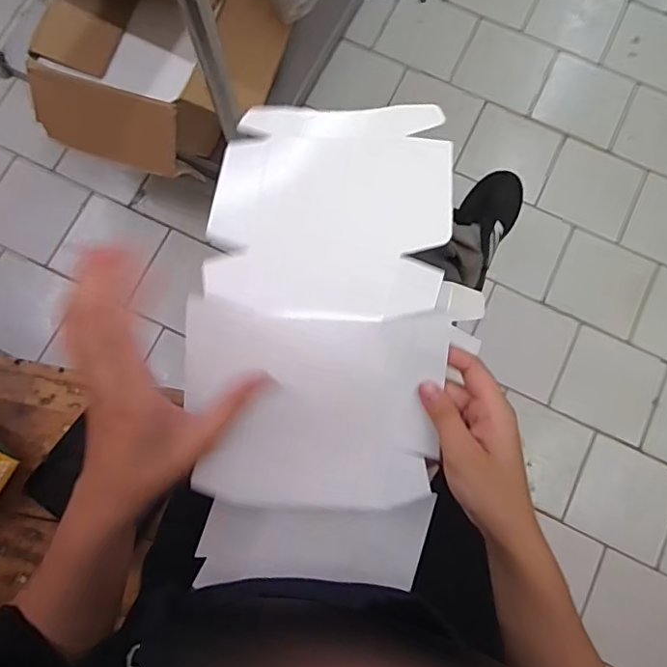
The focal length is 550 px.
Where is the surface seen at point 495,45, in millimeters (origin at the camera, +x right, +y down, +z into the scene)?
(405, -718, 1368)

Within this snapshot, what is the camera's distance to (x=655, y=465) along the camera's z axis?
44.56 inches

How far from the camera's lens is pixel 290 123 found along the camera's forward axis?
1.458ft

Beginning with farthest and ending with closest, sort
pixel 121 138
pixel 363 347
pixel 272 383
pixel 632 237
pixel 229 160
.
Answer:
pixel 632 237, pixel 121 138, pixel 229 160, pixel 363 347, pixel 272 383

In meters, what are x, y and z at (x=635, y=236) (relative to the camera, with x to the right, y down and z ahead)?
(0.686, -0.219, 1.242)

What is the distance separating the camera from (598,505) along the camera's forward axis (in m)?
1.110

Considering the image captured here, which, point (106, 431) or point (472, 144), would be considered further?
point (472, 144)

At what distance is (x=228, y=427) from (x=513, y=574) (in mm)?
218

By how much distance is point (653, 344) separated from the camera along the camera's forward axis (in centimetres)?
118.4

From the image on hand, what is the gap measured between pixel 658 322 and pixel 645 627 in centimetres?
62.3

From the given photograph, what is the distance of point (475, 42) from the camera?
1.369 metres

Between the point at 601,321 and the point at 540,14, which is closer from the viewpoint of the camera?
the point at 601,321

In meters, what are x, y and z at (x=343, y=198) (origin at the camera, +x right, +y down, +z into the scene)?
(0.007, -0.101, 0.410)

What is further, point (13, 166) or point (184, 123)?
point (13, 166)

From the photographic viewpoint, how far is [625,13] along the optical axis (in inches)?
54.35

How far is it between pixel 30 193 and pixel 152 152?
51.6 centimetres

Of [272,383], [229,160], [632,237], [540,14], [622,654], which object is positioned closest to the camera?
[272,383]

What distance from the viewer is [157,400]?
0.298 meters

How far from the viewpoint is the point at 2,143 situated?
130.1 centimetres

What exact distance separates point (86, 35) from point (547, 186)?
0.991m

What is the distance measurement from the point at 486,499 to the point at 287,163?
28.6 centimetres

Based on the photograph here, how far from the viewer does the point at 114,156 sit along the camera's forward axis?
0.959 m

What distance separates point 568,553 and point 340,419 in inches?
36.42
